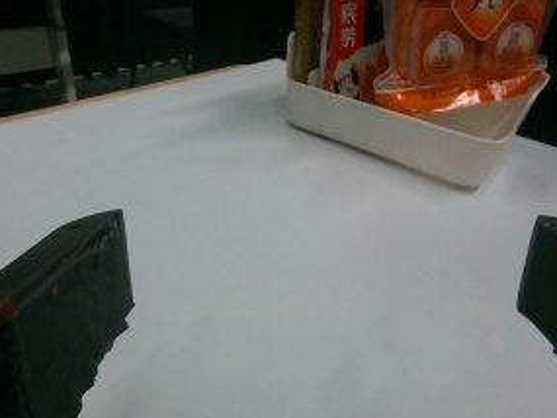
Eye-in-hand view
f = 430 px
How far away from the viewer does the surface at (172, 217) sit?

about 30 centimetres

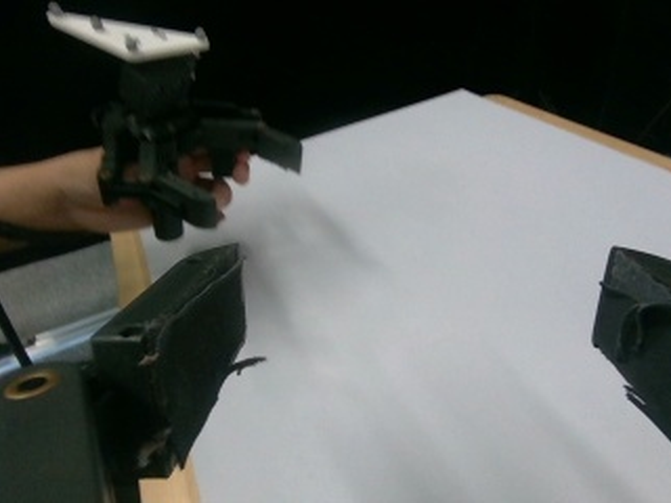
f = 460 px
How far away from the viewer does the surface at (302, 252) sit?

about 43 centimetres

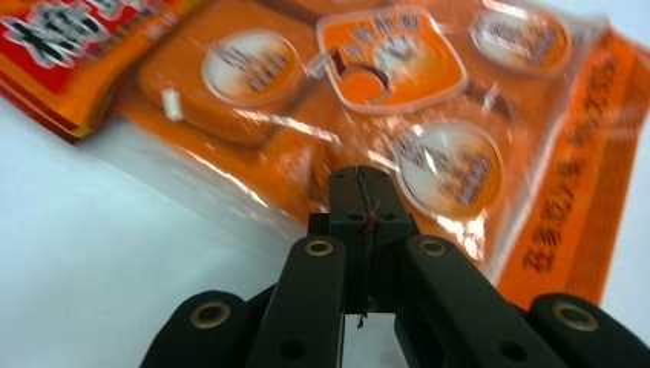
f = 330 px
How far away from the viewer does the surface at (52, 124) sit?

about 13 centimetres

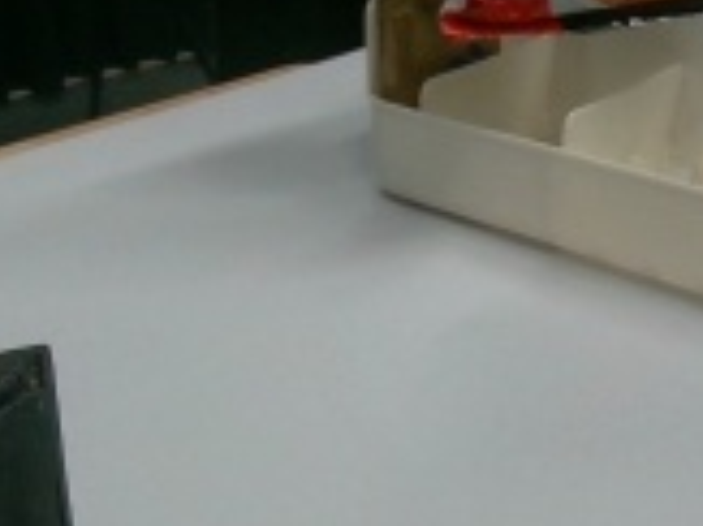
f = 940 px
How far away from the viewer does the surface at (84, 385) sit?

about 33 centimetres

